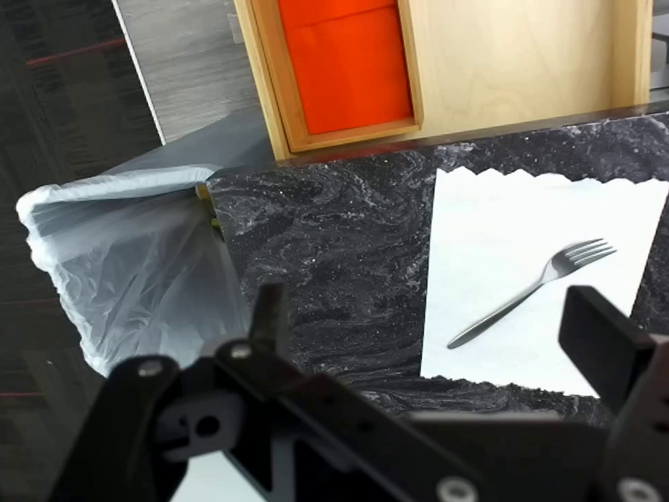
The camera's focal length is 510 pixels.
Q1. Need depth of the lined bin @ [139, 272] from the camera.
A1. Around 1.028 m

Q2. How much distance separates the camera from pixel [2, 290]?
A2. Around 1.996 m

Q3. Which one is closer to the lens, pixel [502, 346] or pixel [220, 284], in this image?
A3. Pixel [502, 346]

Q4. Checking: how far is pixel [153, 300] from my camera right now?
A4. Around 1.023 m

